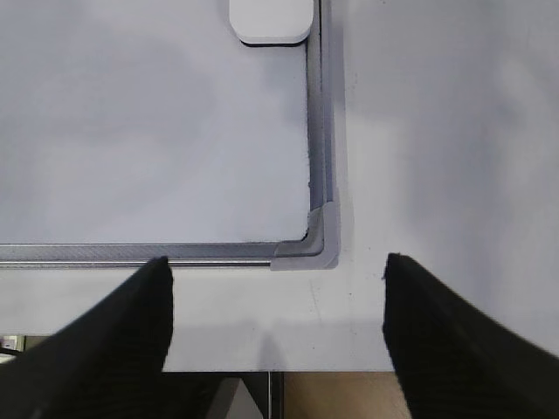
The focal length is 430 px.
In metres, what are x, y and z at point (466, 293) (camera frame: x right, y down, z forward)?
(0.132, 0.071, 0.308)

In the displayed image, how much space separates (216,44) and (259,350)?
0.234m

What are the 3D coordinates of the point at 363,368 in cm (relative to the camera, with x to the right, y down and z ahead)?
(5.7, 12.2, 30.0)

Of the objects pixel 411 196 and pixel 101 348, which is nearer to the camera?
pixel 101 348

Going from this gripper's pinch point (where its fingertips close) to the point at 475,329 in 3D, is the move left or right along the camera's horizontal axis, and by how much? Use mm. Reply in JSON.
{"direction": "right", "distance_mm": 38}

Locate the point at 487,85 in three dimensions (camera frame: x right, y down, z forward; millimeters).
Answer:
(159, -83, 333)

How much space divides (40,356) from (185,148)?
262 mm

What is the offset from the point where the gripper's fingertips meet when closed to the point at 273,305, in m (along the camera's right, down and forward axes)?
(-0.004, 0.055, 0.189)

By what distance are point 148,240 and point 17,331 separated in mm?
113

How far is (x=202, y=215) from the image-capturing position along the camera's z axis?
1.038ft

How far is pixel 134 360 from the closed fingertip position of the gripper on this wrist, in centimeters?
4.3

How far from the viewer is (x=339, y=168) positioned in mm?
326

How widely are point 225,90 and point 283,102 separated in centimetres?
4.6

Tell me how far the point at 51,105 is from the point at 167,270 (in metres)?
0.280

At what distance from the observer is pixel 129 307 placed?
90 millimetres

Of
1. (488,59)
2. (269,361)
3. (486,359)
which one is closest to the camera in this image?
(486,359)

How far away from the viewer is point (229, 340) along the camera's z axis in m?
0.306

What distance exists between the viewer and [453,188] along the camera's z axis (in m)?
0.321

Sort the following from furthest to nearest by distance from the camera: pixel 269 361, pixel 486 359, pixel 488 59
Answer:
1. pixel 488 59
2. pixel 269 361
3. pixel 486 359

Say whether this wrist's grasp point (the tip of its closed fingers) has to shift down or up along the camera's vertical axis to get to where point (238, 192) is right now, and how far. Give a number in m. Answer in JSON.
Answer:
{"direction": "up", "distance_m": 0.026}

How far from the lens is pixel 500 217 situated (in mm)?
316

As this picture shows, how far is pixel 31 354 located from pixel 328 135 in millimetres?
270

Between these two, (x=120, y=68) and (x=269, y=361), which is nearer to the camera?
(x=269, y=361)

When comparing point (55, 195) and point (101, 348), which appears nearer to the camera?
point (101, 348)

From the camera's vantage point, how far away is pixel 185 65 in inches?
13.27

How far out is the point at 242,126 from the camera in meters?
0.328

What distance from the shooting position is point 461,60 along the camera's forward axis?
337mm
